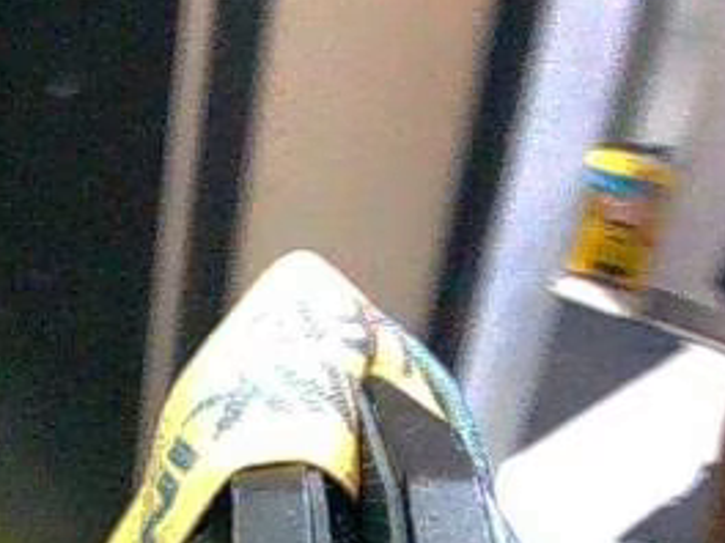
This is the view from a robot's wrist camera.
How far does the camera sit from the spot at (245, 171)?
a. 35.5 inches
b. 23.6 inches
Answer: a. 35.5 inches
How far away does the spot at (300, 404) sit from the point where this was shot?
a. 1.9 inches
b. 6.5 inches
c. 3.5 inches
Answer: c. 3.5 inches
Work out which of the spot at (311, 34) and the spot at (536, 91) is closer to the camera.
a. the spot at (311, 34)
b. the spot at (536, 91)
Answer: a. the spot at (311, 34)
How far are the spot at (1, 141) and the spot at (229, 91) from each other?
a. 8.4 inches
b. 30.7 inches
c. 13.0 inches
d. 20.0 inches
Answer: d. 20.0 inches
